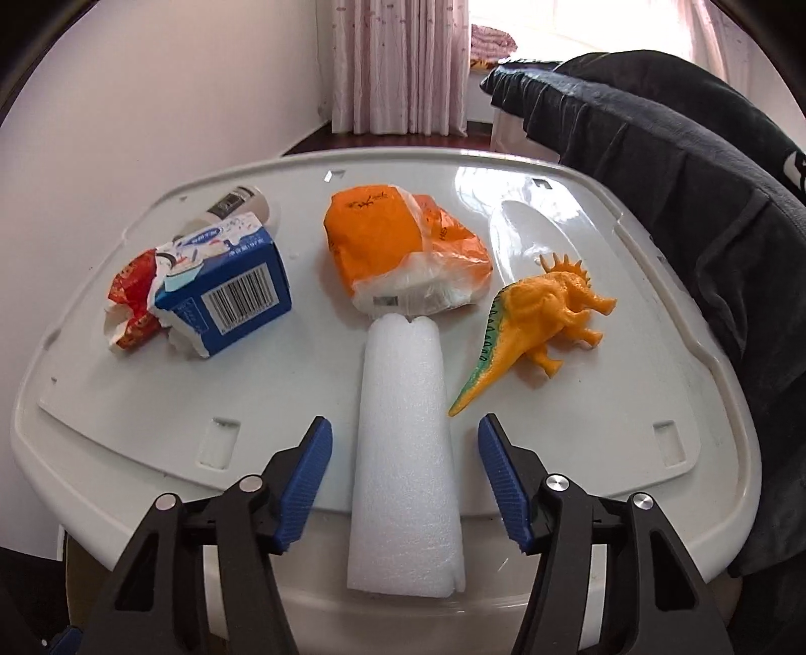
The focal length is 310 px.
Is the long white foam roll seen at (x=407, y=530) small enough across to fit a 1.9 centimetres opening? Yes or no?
No.
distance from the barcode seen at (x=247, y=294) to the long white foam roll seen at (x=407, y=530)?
13.3 centimetres.
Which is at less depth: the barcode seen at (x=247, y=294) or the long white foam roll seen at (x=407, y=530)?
The long white foam roll.
